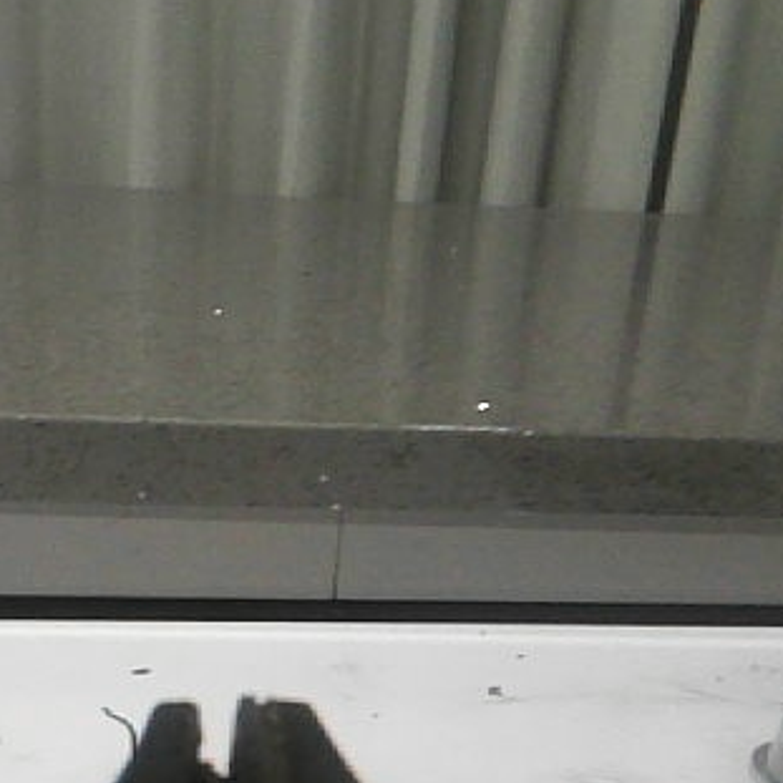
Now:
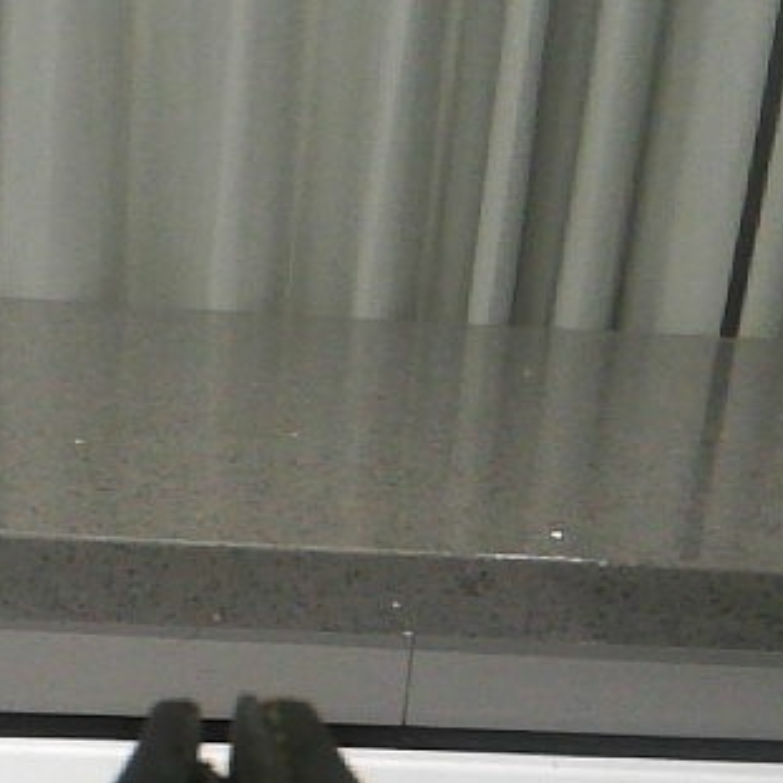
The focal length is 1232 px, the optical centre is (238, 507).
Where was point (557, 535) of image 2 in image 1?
[484, 406]
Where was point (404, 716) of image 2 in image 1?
[333, 589]
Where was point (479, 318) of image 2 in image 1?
[406, 196]
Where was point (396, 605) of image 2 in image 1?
[324, 479]
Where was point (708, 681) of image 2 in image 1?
[632, 547]
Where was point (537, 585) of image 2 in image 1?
[465, 455]
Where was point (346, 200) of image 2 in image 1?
[269, 73]
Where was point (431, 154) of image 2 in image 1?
[356, 25]
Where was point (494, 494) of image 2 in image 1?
[422, 367]
